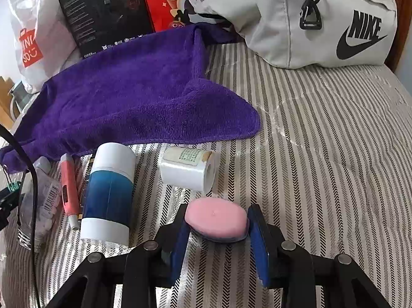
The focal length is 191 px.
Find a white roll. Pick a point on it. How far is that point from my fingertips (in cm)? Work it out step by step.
Where the fingertips would meet: pixel (221, 212), depth ≈ 12.9 cm
White roll: pixel (188, 170), depth ≈ 11.5 cm
Forward = object depth − fingertip depth = 11.5 − 12.9 = -1.4 cm
Right of the fingertips ≈ -2.0 cm
Down from the fingertips ≈ -3.1 cm
Distance = √(forward² + right² + down²) = √((-1.4)² + (-2.0)² + (-3.1)²) = 3.9 cm
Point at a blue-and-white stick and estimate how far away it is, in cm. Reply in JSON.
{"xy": [109, 192], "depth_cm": 11.0}
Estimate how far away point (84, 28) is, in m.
0.26
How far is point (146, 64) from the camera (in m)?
0.25
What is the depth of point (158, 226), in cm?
12.5
